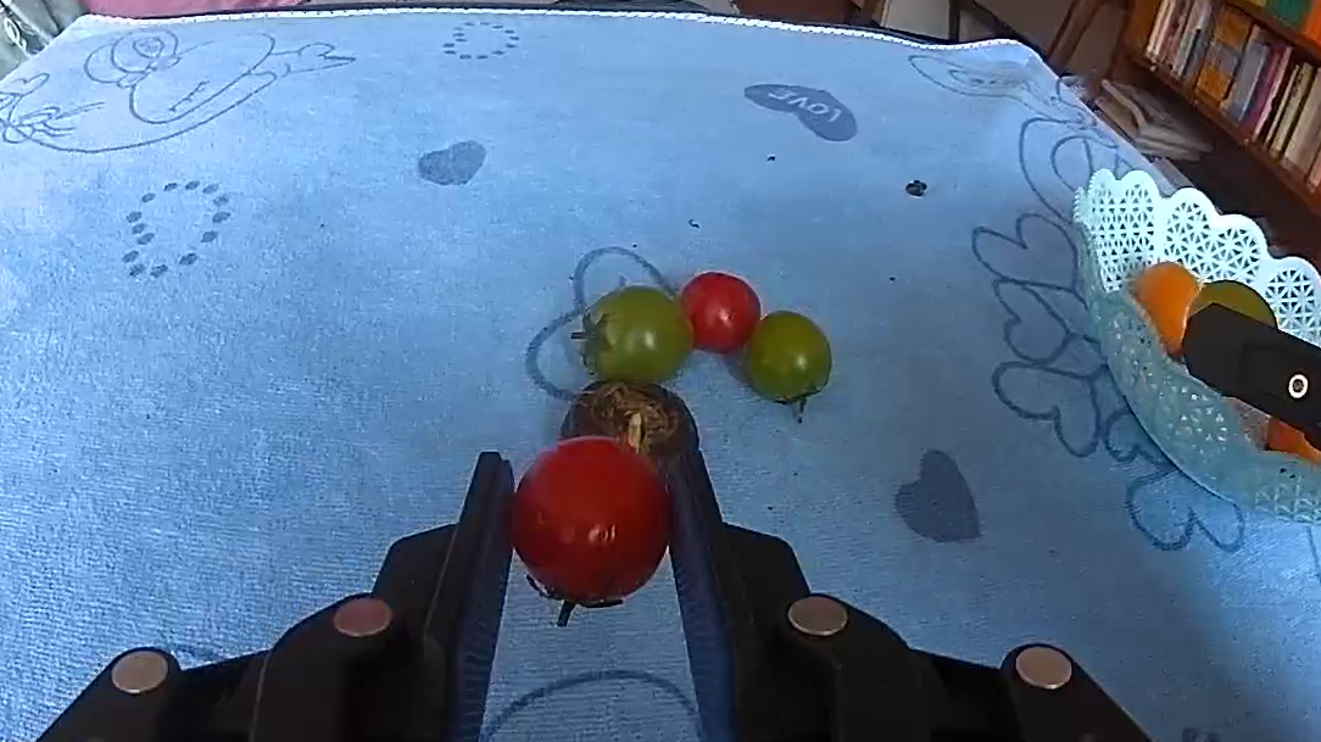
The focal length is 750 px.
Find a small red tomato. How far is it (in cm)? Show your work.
Position in the image: (722, 311)
Opposite edges: (708, 272), (737, 348)
Span in pixels = sqrt((737 - 708)^2 + (348 - 272)^2) = 81 px
Real span: about 2.8 cm
Distance = focal length * real span / span in pixels = 750 * 2.8 / 81 = 25.9 cm
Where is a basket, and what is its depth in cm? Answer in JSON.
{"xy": [1129, 223], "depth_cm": 29.6}
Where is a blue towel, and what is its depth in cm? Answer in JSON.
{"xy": [201, 317], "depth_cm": 24.5}
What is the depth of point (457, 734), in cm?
6.4
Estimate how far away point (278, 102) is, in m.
0.369
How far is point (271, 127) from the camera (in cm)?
34.7
